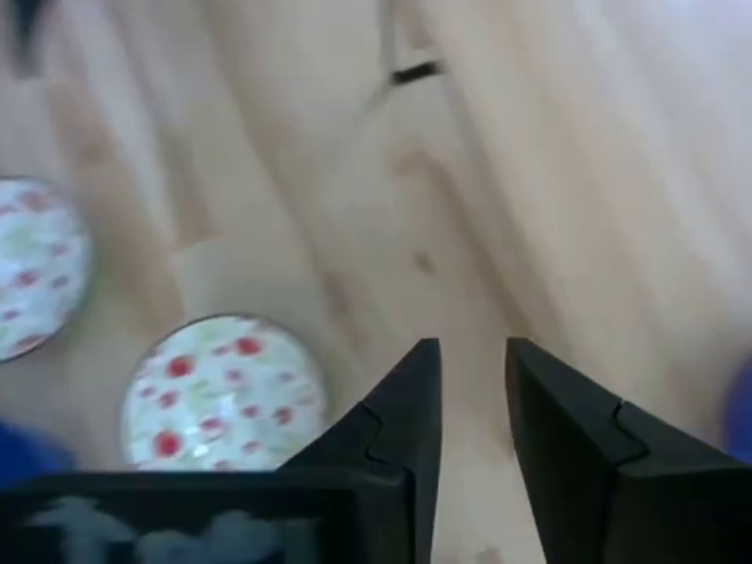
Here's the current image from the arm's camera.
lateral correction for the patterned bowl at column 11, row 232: left
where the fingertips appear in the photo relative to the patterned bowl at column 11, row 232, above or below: below
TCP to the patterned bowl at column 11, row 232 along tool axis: 24 cm
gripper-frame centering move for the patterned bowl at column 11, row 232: left 31 cm, down 4 cm
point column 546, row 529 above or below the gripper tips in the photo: below
